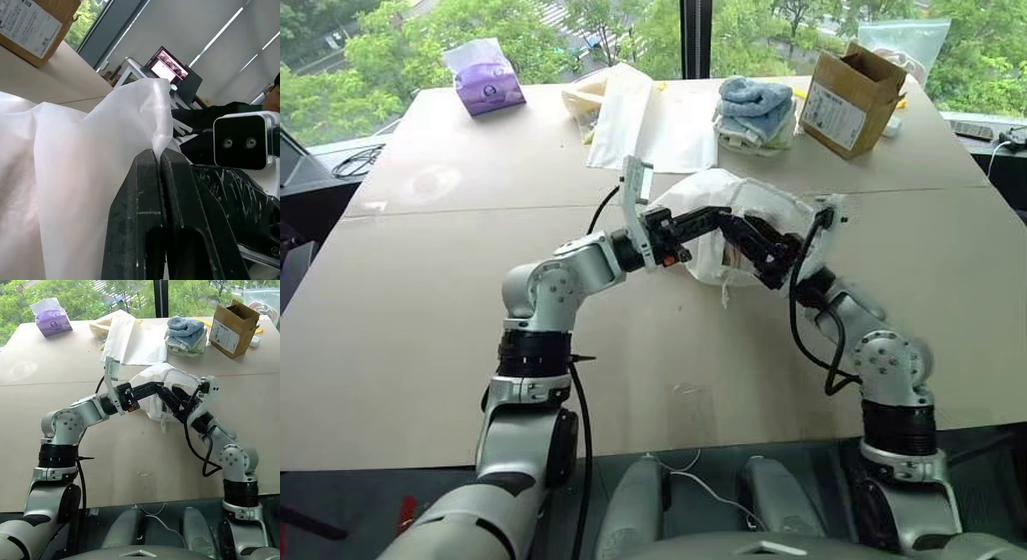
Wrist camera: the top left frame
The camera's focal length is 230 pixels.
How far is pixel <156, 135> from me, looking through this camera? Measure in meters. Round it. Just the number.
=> 0.10
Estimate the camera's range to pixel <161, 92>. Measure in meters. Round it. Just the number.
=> 0.11
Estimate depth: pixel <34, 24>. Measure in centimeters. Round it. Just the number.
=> 36
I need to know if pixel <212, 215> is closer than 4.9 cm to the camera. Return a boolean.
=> False
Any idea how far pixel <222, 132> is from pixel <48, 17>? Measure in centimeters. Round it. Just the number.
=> 33
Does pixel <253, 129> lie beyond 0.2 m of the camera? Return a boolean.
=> False
